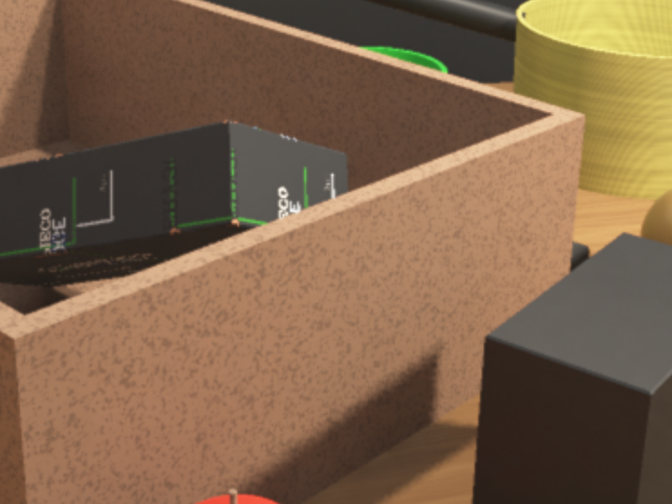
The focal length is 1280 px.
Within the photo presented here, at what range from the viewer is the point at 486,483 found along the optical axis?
455 mm

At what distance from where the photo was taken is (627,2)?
3.005 ft

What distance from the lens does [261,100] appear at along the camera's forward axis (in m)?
0.72

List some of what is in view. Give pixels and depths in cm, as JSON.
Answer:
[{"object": "box", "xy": [118, 203], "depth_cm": 53.9}, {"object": "pot", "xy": [618, 95], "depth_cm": 77.9}]

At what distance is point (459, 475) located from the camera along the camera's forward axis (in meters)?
0.53

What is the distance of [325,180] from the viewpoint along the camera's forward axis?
56.3cm

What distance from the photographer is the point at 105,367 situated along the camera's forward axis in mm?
415

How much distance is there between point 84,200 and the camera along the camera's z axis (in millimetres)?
550
